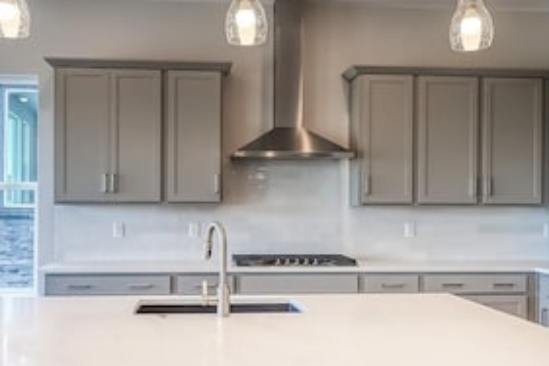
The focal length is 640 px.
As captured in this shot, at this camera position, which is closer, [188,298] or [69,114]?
[188,298]

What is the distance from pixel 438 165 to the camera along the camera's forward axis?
461 centimetres

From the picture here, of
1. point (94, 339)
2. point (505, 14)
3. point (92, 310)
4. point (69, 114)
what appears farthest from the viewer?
point (505, 14)

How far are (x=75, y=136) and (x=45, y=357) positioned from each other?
274 centimetres

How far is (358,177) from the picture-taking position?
15.1 ft

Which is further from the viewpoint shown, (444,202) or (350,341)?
(444,202)

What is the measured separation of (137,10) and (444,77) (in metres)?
2.25

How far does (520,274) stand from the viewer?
14.4 ft

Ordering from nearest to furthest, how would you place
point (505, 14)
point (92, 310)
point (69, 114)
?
1. point (92, 310)
2. point (69, 114)
3. point (505, 14)

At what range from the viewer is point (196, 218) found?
465 centimetres

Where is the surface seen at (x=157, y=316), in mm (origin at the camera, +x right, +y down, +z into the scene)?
(-447, 504, 2379)

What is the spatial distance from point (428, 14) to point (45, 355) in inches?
161

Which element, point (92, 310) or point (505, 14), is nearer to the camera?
point (92, 310)

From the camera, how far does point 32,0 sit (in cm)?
453

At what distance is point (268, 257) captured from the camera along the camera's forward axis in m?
4.51

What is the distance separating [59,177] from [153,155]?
65 cm

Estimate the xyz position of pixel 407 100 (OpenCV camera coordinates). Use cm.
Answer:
(92, -57, 459)

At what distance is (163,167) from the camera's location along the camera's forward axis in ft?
14.2

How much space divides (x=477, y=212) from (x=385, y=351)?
3.34 m

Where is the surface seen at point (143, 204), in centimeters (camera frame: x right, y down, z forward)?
(-94, 16, 449)

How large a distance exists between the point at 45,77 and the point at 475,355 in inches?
147

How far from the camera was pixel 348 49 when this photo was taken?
487 centimetres

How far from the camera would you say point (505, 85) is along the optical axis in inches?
184
